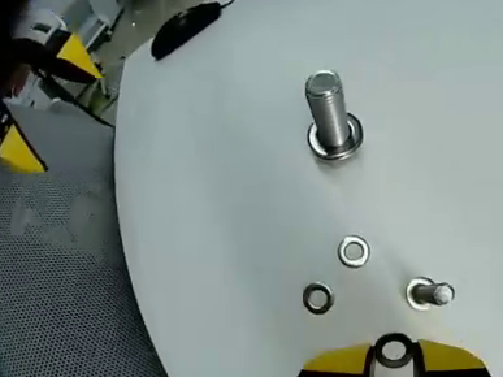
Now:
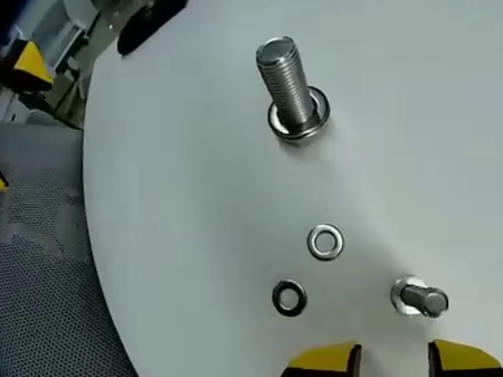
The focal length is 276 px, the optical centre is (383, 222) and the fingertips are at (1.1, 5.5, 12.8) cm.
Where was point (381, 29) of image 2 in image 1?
[408, 54]
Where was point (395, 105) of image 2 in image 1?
[420, 130]
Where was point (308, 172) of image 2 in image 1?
[341, 189]
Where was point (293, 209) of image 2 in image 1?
[324, 223]
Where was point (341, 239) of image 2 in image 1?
[367, 250]
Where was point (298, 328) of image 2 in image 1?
[325, 325]
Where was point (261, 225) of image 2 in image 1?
[296, 234]
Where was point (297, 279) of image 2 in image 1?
[326, 282]
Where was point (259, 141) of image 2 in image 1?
[295, 158]
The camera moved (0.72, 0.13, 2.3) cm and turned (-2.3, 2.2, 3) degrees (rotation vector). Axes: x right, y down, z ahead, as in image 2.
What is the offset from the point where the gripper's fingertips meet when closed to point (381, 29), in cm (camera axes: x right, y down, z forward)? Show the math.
Same point in image 1: (408, 54)
Lens distortion: too large to triangulate
Depth by eye ≈ 18.1 cm
Right of the camera ≈ -0.2 cm
Down from the camera ≈ -15.5 cm
Offset = (right, down, depth) - fingertips = (-0.2, -15.5, 18.1) - (1.1, 5.5, 12.8) = (-1.3, -21.0, 5.3) cm
Between the fingers? no
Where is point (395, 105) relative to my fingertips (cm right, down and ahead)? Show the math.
Same point in image 1: (420, 130)
Lens distortion: too large to triangulate
Depth by eye ≈ 16.4 cm
Right of the camera ≈ 0.8 cm
Down from the camera ≈ -7.4 cm
Offset = (right, down, depth) - fingertips = (0.8, -7.4, 16.4) - (1.1, 5.5, 12.8) = (-0.3, -12.9, 3.6) cm
Between the fingers? no
